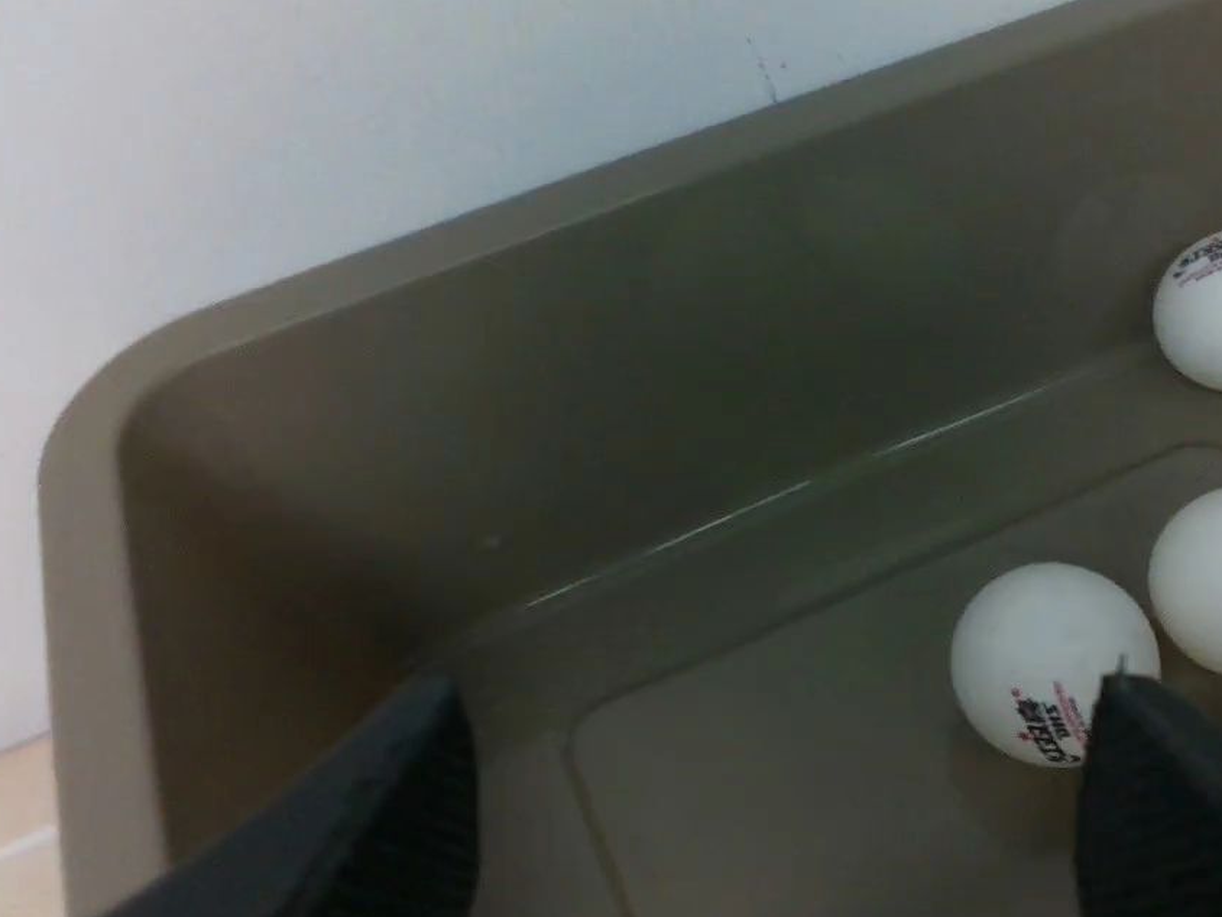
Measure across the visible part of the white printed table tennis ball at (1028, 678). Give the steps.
Actual size ≈ 4.0 cm
Opposite edges: (980, 735), (1111, 582)
Apparent size = √((1111 − 980)² + (735 − 582)²) = 201 px
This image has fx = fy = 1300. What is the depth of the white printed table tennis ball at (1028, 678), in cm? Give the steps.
Depth = focal length × actual size ÷ apparent size = 1300 × 4.0 ÷ 201 = 25.9 cm
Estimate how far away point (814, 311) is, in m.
0.301
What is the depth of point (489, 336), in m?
0.268
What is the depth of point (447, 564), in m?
0.297
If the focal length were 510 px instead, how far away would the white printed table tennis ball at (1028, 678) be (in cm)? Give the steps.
Depth = focal length × actual size ÷ apparent size = 510 × 4.0 ÷ 201 = 10.1 cm
